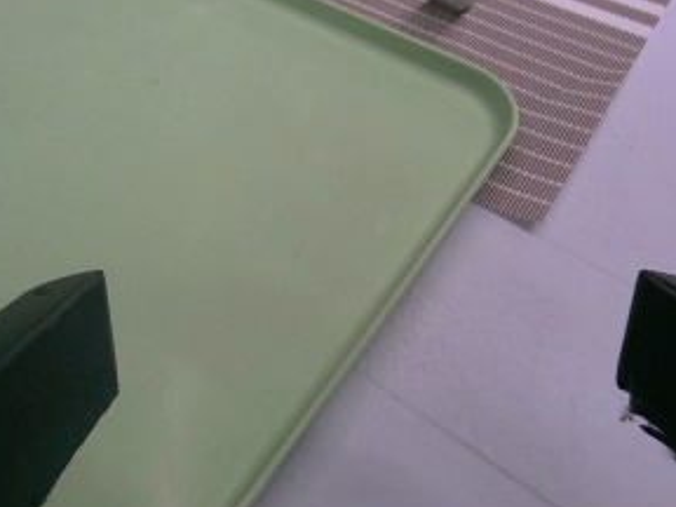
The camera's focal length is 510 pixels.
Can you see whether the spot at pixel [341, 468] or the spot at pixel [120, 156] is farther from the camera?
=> The spot at pixel [120, 156].
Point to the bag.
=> I can't see the bag here.
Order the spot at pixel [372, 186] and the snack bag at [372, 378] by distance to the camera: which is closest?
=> I can't spot any snack bag.
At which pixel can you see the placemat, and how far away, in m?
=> [550, 92], 0.258 m
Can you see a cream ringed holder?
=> Nope.
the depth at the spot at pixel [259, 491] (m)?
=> About 0.155 m.
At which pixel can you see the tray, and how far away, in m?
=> [116, 153], 0.232 m
